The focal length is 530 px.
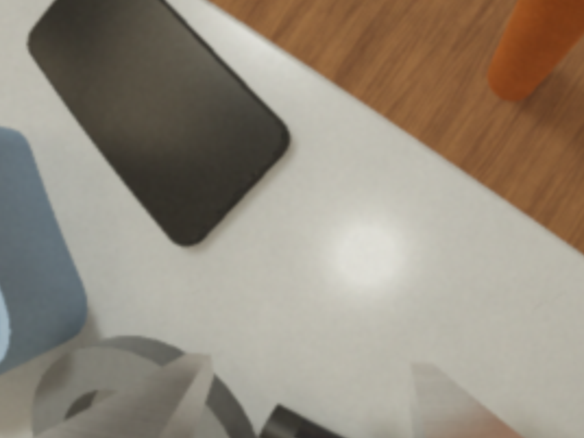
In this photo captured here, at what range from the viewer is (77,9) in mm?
242

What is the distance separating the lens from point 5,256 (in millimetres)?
211

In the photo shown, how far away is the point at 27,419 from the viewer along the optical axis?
27.0 cm

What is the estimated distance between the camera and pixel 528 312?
0.202m

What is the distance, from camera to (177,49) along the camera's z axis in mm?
227

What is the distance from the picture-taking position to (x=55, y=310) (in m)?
0.229

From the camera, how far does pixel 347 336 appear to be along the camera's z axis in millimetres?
221

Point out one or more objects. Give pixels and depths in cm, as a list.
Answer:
- phone [155,96]: 23.1 cm
- bin [1,236]: 21.3 cm
